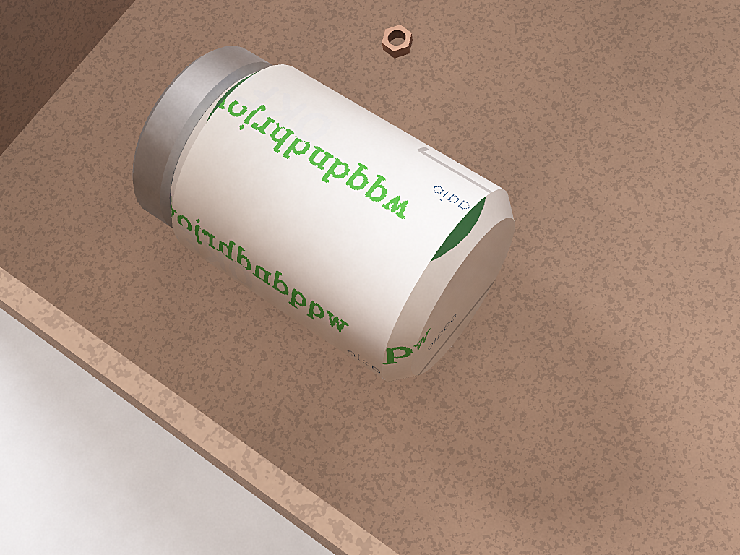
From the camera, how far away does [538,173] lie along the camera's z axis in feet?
1.192

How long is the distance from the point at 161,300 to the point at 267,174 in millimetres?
82

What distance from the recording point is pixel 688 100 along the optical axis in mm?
367

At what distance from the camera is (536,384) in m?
0.338

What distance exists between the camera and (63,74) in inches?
15.56

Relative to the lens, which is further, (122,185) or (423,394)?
(122,185)

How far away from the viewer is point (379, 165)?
0.300 m

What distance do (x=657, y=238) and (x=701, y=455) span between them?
72 millimetres

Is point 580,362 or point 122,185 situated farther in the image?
point 122,185

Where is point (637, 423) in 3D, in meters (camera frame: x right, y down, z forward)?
(0.082, 0.045, 0.330)

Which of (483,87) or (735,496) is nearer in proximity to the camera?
(735,496)

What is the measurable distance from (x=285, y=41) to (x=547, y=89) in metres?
0.097

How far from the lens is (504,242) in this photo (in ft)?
1.055

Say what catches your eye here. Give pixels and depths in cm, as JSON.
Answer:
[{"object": "nut", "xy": [397, 34], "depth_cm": 38.6}]

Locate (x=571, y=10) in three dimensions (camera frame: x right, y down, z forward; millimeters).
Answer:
(72, -95, 384)

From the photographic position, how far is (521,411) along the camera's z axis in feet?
1.101

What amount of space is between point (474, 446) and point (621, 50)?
149 mm

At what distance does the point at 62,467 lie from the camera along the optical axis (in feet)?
1.145
